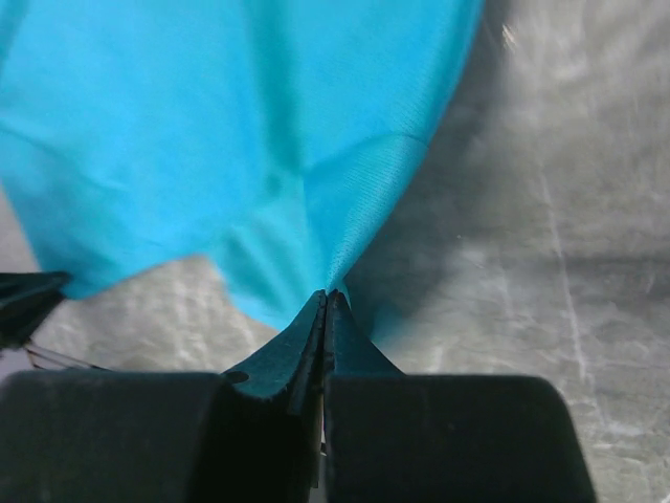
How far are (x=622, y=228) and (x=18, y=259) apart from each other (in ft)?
2.248

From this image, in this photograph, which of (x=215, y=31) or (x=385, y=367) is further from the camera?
(x=215, y=31)

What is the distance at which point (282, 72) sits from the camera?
19.3cm

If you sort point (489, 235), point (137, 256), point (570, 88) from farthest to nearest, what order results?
point (137, 256), point (489, 235), point (570, 88)

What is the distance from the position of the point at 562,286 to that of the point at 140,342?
39.0cm

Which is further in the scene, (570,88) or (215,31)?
(215,31)

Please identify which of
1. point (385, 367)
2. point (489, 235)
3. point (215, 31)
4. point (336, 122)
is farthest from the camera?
point (215, 31)

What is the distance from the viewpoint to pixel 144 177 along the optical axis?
11.49 inches

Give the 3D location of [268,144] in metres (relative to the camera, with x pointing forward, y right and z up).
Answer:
(0.208, -0.038, 0.053)

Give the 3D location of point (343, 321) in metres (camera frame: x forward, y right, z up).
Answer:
(0.111, 0.000, -0.019)

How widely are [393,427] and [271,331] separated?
0.249 metres

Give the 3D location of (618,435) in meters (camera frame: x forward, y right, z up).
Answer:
(0.161, 0.108, -0.073)

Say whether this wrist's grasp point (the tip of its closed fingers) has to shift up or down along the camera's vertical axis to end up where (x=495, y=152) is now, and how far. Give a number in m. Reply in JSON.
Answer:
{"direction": "up", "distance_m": 0.054}

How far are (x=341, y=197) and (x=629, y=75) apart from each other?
111 mm

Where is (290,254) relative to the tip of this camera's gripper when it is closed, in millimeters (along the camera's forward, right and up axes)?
(80, -24, 16)

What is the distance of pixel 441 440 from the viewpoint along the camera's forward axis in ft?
0.100

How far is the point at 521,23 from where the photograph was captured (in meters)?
0.133

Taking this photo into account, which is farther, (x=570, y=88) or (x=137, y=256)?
(x=137, y=256)

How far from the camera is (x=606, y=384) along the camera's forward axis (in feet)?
0.513

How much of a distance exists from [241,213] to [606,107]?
184 mm

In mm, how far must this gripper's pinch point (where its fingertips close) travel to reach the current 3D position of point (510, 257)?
74

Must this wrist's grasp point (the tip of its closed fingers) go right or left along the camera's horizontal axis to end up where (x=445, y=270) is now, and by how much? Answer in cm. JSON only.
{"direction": "right", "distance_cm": 5.0}

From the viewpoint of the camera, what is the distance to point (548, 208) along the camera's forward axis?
0.483 feet

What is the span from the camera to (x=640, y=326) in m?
0.143

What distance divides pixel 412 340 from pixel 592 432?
8.3 centimetres

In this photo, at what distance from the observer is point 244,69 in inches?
7.94

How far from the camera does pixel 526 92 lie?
0.456ft
